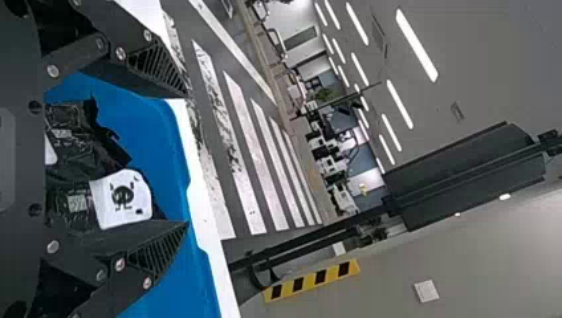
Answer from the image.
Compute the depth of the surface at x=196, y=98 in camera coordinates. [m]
2.680 m
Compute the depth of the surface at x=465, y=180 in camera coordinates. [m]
1.399 m
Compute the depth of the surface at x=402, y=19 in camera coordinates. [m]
4.372 m
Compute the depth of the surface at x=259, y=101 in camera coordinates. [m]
5.409 m
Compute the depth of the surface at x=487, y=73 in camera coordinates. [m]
2.999 m
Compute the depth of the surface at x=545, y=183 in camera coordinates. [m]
2.743 m
